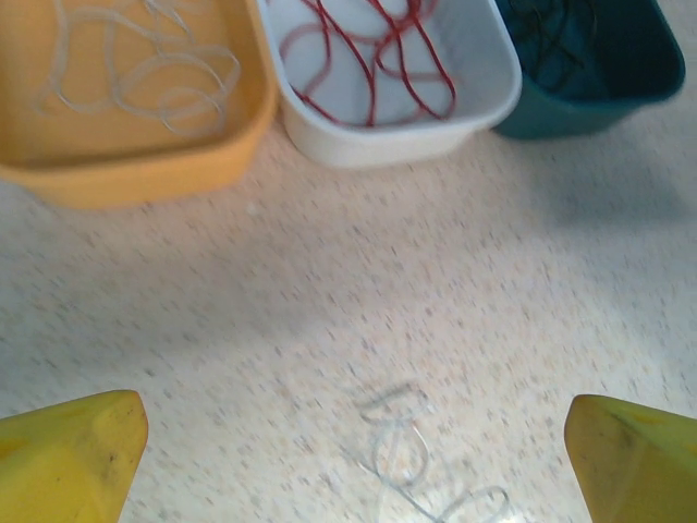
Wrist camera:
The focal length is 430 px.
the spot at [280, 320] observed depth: 264 millimetres
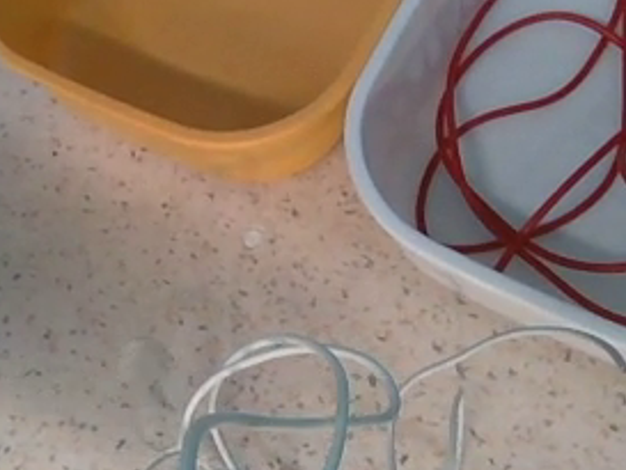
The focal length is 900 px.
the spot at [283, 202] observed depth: 364 millimetres
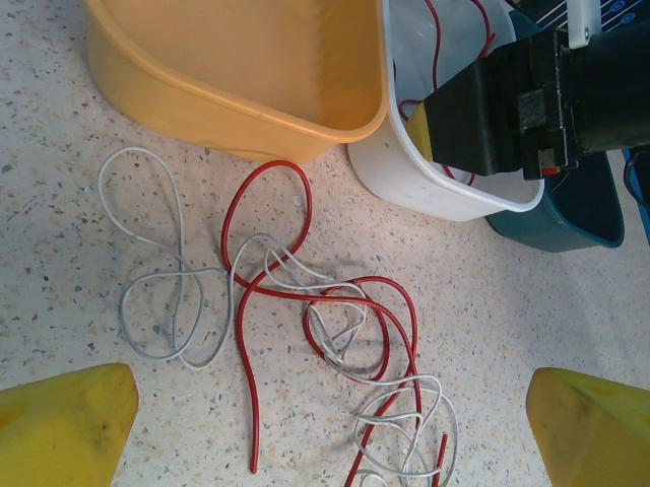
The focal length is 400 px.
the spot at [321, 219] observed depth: 265 millimetres
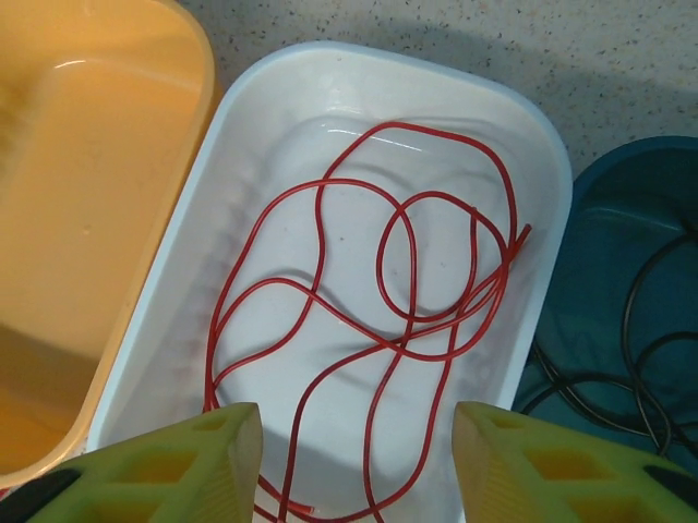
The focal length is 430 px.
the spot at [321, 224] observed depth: 248 millimetres
